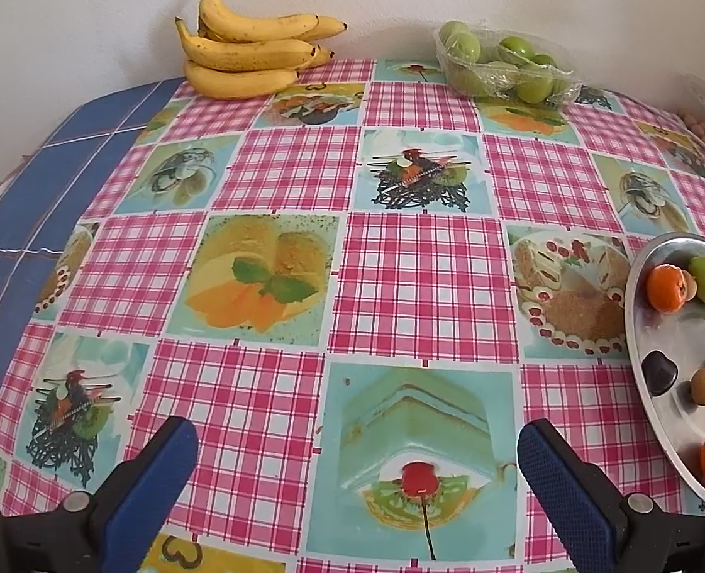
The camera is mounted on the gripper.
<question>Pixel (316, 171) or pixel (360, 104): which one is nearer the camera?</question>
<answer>pixel (316, 171)</answer>
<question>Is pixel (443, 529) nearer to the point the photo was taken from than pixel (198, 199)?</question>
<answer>Yes.</answer>
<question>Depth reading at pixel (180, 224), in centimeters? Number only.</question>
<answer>31.1</answer>
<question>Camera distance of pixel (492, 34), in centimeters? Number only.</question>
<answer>39.4</answer>
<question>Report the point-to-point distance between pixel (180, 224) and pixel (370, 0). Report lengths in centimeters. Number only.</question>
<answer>39.1</answer>
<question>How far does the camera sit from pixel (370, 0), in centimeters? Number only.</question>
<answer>41.8</answer>
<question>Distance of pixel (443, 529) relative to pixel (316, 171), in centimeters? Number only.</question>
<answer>29.5</answer>
